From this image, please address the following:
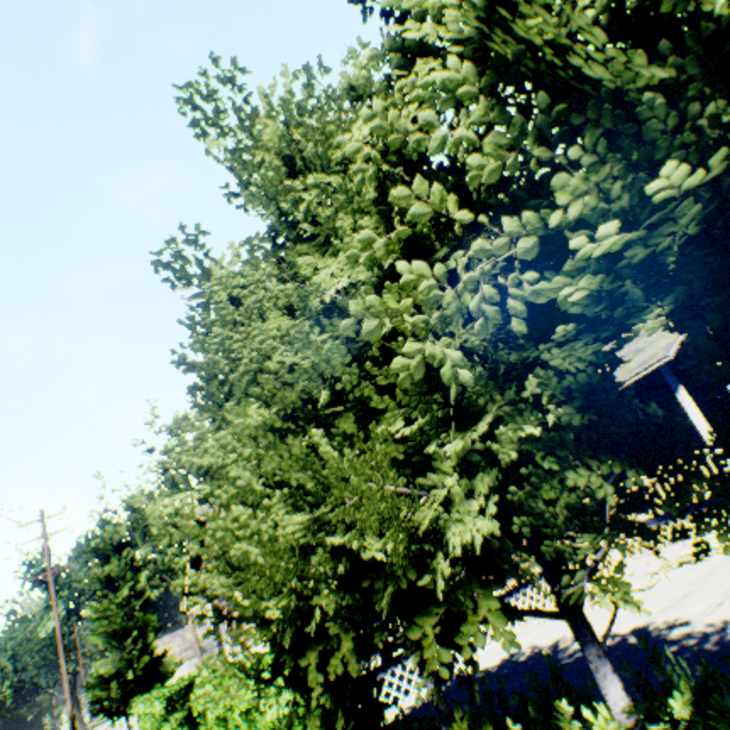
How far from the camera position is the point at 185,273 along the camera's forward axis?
23.5ft

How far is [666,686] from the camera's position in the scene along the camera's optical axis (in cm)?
417

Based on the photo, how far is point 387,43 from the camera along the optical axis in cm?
220

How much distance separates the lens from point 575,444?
2073 millimetres

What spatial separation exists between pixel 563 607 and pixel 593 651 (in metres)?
0.31

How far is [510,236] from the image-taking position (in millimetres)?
1727

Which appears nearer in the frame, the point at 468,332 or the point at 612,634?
the point at 468,332

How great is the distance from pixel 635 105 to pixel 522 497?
71.2 inches

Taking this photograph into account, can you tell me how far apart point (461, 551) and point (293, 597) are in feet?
8.08

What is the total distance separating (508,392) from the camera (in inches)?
133

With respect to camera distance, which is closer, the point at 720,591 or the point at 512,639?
the point at 512,639

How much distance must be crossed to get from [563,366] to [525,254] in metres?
0.79

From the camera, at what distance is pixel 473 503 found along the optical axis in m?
3.28

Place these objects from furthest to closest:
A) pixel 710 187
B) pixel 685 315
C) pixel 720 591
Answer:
pixel 720 591 > pixel 685 315 > pixel 710 187

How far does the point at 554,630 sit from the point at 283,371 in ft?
39.4

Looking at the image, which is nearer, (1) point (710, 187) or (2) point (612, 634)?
(1) point (710, 187)

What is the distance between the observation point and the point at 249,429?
145 inches

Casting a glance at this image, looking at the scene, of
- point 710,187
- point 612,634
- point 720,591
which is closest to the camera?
point 710,187

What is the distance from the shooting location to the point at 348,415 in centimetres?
386

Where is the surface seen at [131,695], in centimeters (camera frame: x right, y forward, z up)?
(-1755, 4502, -2473)

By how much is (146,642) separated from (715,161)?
5383 centimetres

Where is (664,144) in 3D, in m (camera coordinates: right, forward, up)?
(0.76, 1.28, 0.56)

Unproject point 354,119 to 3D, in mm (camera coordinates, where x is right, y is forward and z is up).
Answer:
(-65, 3562, 1687)
